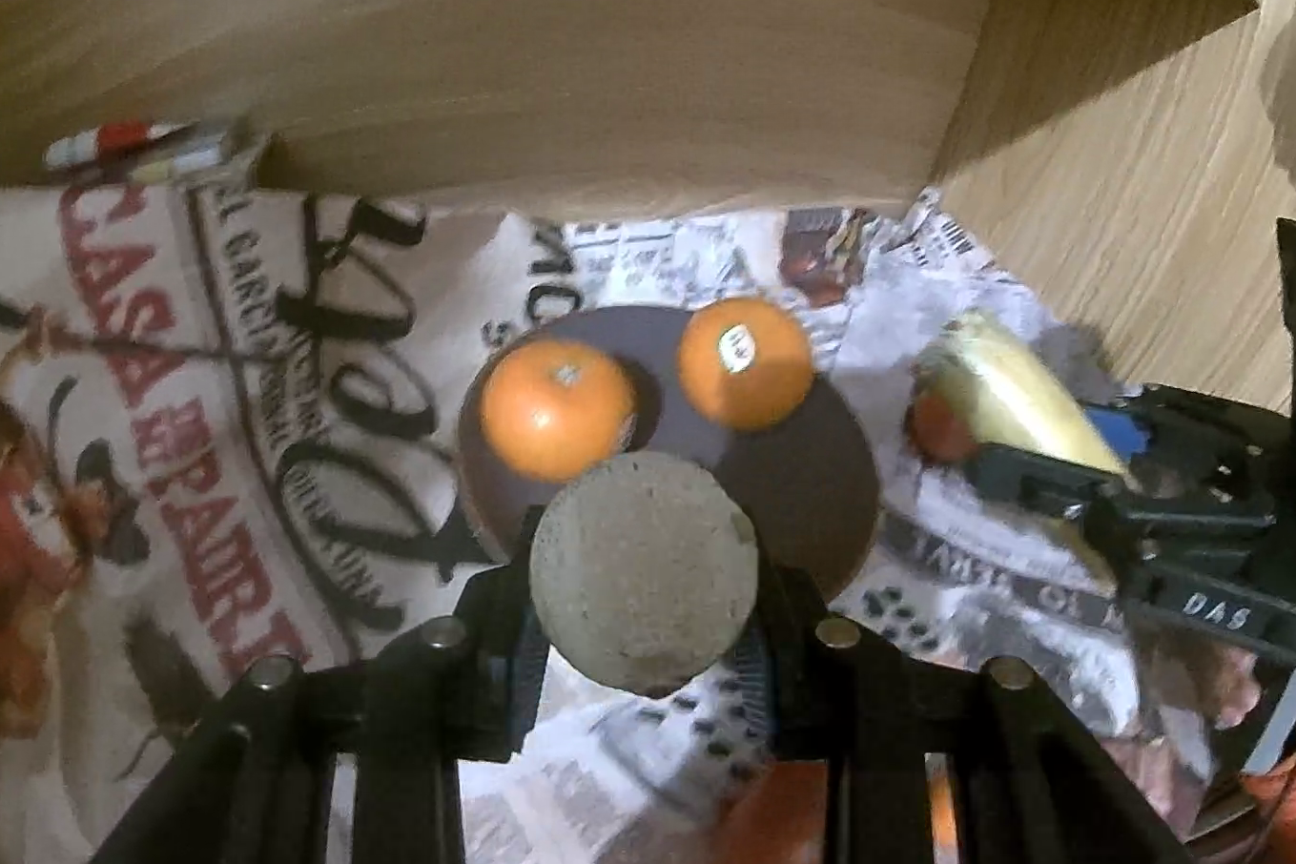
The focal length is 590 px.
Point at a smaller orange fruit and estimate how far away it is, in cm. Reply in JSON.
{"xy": [746, 357], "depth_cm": 25.7}
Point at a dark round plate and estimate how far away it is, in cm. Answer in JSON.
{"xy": [804, 478], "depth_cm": 26.9}
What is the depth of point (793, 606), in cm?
8.4
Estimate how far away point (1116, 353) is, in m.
0.321
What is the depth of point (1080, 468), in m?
0.137
